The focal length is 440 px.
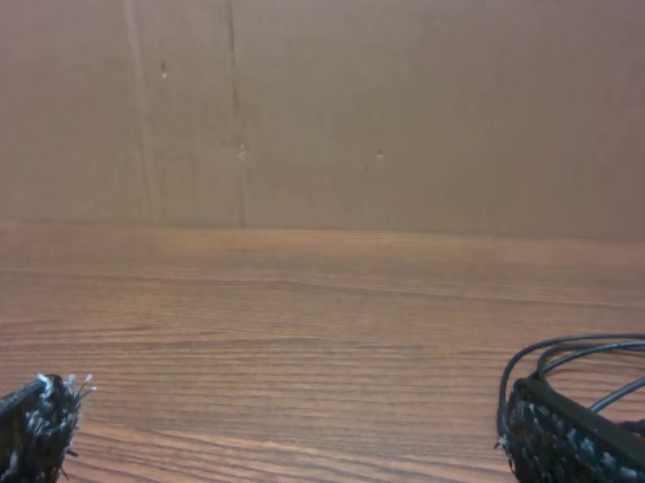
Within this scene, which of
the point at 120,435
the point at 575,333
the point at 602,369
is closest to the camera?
the point at 120,435

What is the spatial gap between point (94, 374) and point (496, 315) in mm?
382

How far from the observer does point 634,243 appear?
60.1cm

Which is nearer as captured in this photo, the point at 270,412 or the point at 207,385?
the point at 270,412

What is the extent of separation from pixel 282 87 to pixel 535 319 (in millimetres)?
405

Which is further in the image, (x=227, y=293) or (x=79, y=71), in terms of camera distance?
(x=79, y=71)

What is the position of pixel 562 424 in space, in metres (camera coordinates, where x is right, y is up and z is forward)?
(0.043, -0.033, 0.080)

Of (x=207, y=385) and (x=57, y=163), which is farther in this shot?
(x=57, y=163)

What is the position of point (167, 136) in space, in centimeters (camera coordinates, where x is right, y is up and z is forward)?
(-22.3, 15.1, 61.1)

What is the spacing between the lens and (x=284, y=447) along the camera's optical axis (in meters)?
0.302

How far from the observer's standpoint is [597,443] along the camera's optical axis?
72 mm

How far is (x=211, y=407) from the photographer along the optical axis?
0.335m

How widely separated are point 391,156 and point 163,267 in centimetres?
33.4

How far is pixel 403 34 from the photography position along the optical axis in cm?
53.2

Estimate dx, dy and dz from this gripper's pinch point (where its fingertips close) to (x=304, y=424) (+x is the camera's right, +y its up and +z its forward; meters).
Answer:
(-0.008, -0.101, 0.226)

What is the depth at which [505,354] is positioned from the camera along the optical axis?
0.394 meters

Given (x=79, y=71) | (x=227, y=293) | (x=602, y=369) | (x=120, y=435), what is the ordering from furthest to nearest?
(x=79, y=71)
(x=227, y=293)
(x=602, y=369)
(x=120, y=435)

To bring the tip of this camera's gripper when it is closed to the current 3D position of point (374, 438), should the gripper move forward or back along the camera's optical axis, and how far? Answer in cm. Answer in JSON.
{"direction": "forward", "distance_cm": 21.6}

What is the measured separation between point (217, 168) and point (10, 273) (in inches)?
11.84

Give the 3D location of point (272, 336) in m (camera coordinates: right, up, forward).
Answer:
(-0.049, -0.091, 0.417)

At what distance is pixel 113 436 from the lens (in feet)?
1.007

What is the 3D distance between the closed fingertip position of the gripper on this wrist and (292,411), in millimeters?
256

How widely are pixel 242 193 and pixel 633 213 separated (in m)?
0.532

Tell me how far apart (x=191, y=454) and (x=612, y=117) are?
0.593 meters

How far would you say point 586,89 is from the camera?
540 mm

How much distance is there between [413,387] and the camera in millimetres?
356

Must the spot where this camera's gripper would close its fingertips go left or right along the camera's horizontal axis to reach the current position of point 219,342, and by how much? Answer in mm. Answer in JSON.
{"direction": "left", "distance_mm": 91}
